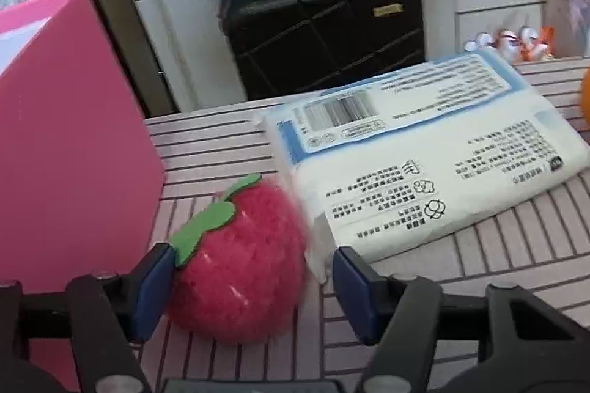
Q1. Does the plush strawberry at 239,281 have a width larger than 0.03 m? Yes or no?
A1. Yes

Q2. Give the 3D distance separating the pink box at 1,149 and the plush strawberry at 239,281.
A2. About 0.081 m

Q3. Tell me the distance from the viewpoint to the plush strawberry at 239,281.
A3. About 0.136 m

